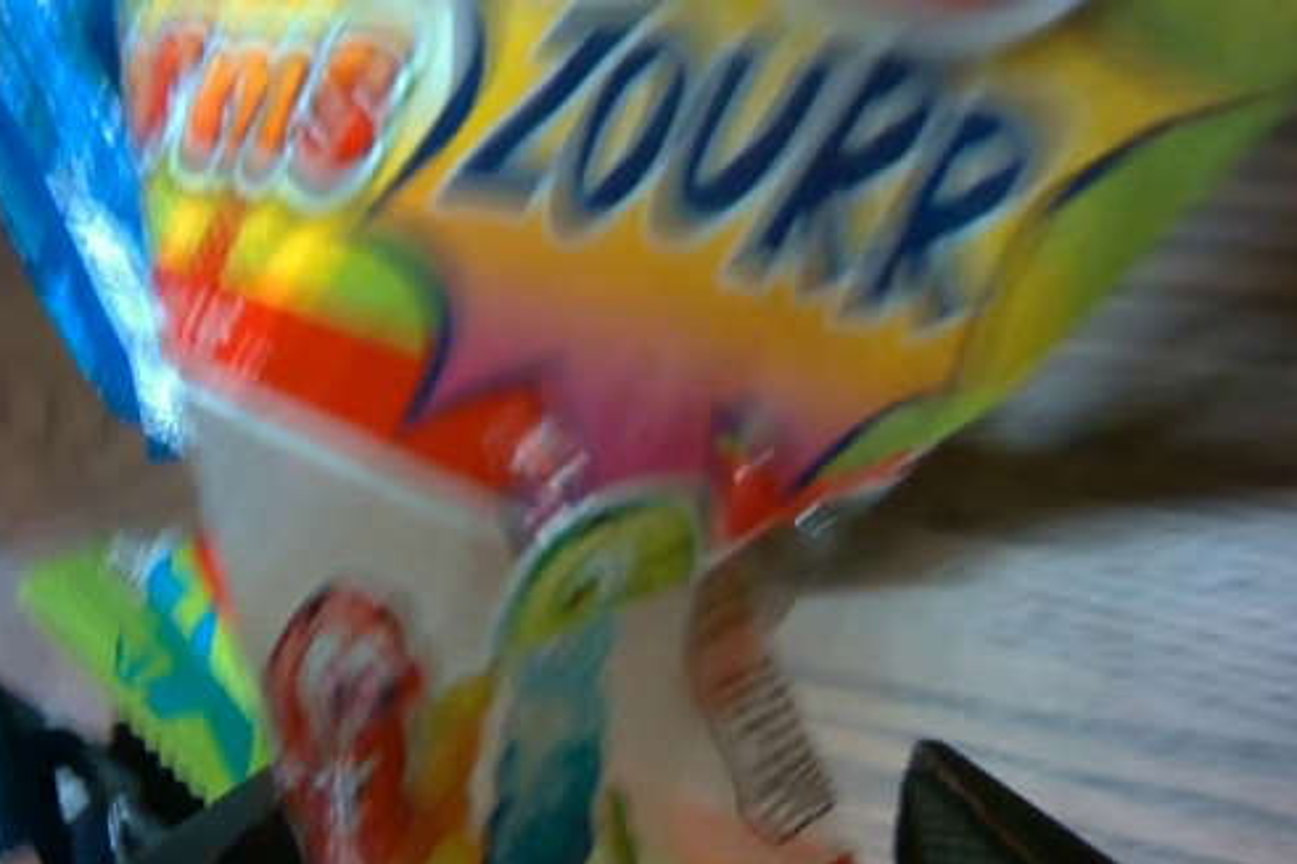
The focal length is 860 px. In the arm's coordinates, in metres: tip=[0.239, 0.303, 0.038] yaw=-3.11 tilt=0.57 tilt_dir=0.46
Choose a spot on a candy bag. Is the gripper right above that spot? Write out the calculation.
Candy bag: pixel (622, 260)
Going straight down, the gripper lands at: (783, 535)
Offset right in the image ≈ 0.001 m
Offset up in the image ≈ 0.062 m
Image right, in the arm's axes = (cos(yaw), sin(yaw)) = (cos(-3.11), sin(-3.11)) = (-1.000, -0.032)
Image up, in the arm's axes = (-sin(yaw), cos(yaw)) = (0.032, -1.000)
Move = offset right × image right + offset up × image up = 0.001 × (-1.000, -0.032) + 0.062 × (0.032, -1.000) = (0.001, -0.062) m
New position = tip + move = (0.239, 0.303) + (0.001, -0.062) = (0.240, 0.241) m
Length of the move = √(0.001² + (-0.062)²) = 0.062 m
Lined up (within 0.02 m)? 0.062 ≥ 0.02, so no
